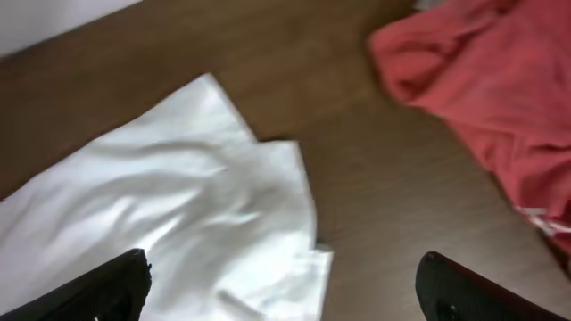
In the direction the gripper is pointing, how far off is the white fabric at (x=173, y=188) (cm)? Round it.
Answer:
approx. 15cm
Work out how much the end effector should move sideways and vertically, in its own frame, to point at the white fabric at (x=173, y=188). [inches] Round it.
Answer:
left 4in; down 2in
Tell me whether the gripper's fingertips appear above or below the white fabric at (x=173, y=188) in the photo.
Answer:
below
